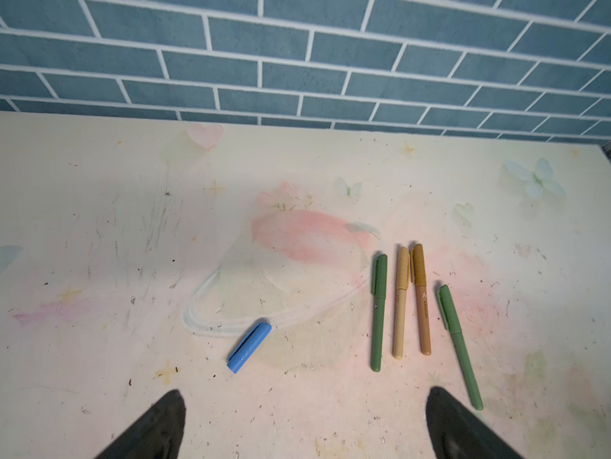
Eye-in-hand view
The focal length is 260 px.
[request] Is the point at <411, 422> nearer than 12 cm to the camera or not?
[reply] No.
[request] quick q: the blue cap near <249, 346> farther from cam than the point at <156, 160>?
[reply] No.
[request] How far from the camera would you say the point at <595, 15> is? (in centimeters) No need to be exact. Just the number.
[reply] 36
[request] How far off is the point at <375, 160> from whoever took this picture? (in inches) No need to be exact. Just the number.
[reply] 17
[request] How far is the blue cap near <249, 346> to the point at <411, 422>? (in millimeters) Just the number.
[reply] 198
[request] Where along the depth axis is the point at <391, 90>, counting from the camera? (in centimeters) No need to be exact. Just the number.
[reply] 41
